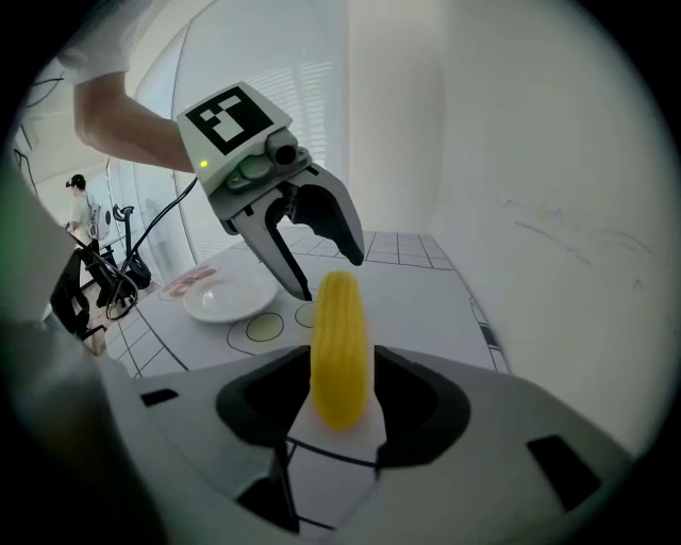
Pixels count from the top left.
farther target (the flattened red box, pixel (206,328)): no flattened red box in view
distance camera to pixel (445,177): 35 cm
